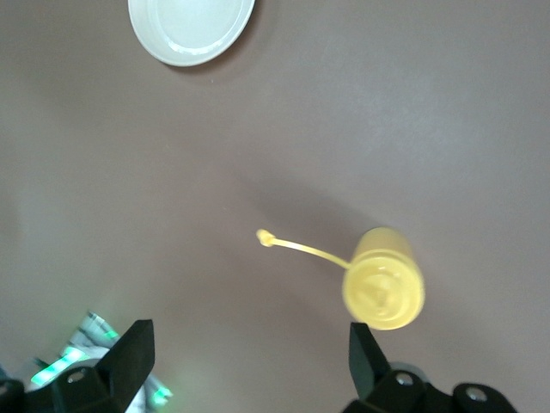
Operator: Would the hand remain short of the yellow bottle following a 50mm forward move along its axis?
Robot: Yes
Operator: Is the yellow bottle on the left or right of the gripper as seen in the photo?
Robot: right
